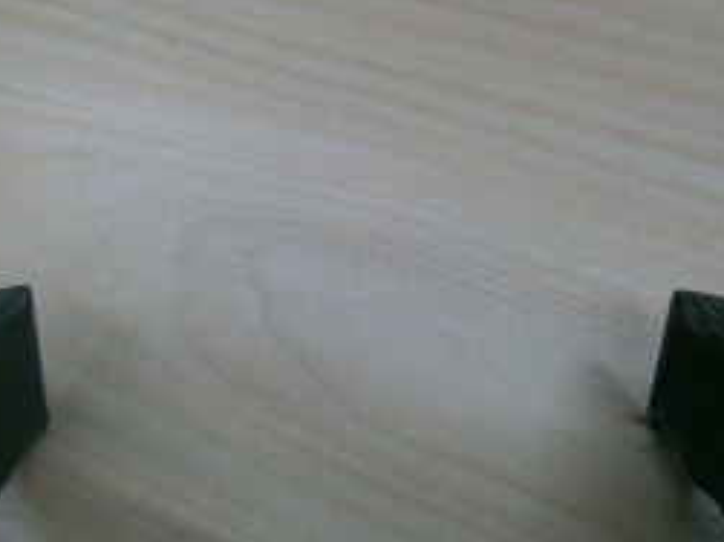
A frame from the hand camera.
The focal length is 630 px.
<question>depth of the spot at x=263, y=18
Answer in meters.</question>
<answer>That's 0.136 meters.</answer>
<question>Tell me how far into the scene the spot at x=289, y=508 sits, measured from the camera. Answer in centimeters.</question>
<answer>Maybe 9.1 centimeters.</answer>
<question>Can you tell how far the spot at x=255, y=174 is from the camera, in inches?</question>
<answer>It's 4.6 inches away.</answer>
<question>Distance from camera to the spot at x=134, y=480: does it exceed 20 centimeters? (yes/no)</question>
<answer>no</answer>
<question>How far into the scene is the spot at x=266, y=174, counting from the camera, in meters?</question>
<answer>About 0.118 meters from the camera.</answer>
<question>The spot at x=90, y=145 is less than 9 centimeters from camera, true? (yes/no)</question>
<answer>no</answer>
